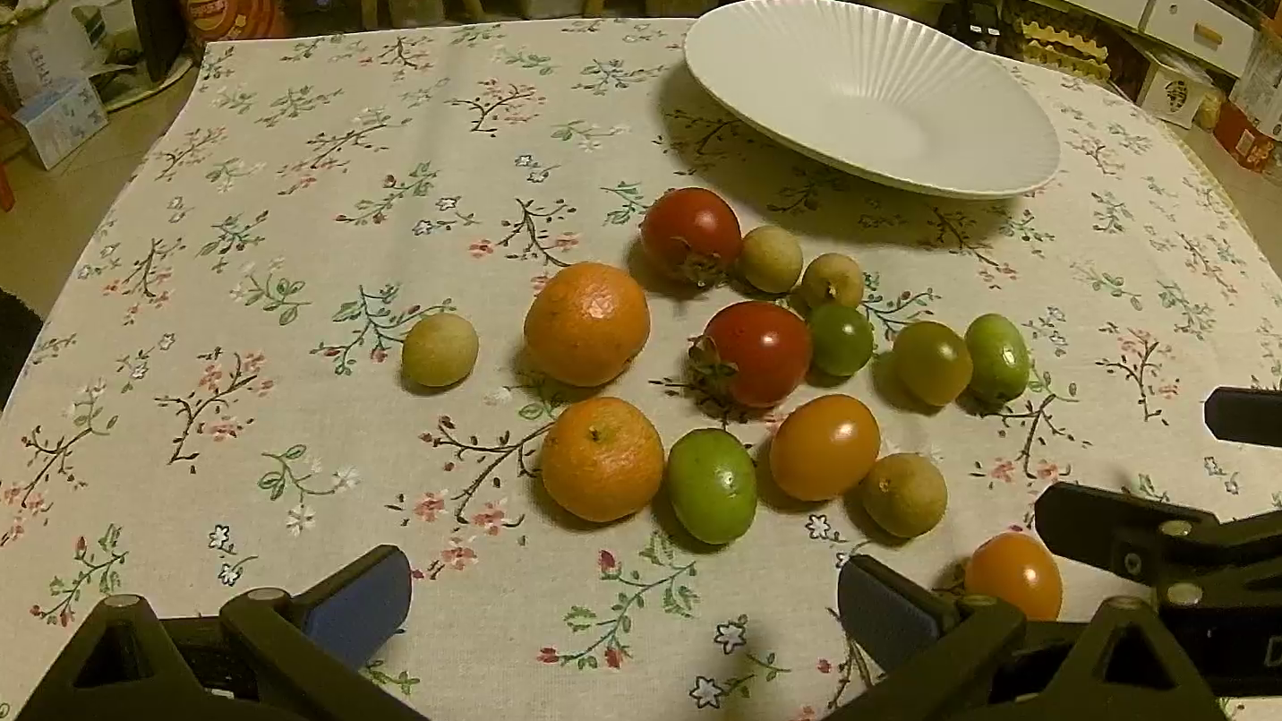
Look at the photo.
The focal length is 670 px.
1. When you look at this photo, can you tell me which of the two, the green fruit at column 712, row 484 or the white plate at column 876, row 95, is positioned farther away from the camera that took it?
white plate
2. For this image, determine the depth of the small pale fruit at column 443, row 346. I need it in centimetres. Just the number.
22.1
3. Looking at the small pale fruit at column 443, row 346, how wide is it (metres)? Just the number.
0.027
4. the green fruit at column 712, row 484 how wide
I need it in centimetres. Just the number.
2.6
